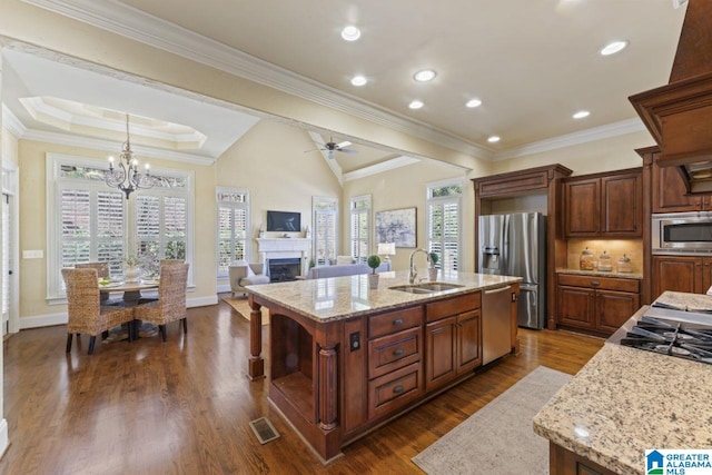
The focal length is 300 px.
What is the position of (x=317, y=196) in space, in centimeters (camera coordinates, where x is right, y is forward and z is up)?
(-115, 899, 123)

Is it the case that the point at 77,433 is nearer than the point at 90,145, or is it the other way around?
the point at 77,433

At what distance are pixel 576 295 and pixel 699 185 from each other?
2.99 metres

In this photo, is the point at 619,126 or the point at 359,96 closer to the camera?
the point at 359,96

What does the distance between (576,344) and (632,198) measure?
82.6 inches

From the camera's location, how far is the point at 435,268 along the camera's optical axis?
134 inches

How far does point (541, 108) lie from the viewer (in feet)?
12.5

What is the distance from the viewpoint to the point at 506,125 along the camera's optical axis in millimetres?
4352

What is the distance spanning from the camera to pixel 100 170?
5.20 m

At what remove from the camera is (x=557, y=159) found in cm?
497

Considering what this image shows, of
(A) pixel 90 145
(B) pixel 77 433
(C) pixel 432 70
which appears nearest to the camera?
(B) pixel 77 433

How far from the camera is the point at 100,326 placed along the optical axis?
3600mm

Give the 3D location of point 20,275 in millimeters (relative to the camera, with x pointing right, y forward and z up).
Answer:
(-5011, 4484, -565)

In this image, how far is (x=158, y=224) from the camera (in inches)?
227

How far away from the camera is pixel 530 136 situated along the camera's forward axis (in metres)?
4.82

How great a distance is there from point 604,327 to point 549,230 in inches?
58.3

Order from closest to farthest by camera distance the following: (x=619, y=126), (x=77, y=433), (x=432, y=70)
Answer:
(x=77, y=433) → (x=432, y=70) → (x=619, y=126)

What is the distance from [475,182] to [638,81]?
2504 mm

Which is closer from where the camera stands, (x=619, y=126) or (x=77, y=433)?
(x=77, y=433)

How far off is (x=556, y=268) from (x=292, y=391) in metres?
4.23

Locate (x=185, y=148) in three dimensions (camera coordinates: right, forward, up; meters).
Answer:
(-3.24, 5.69, 1.69)

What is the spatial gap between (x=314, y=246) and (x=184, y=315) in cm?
488

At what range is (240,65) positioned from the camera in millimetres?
2697
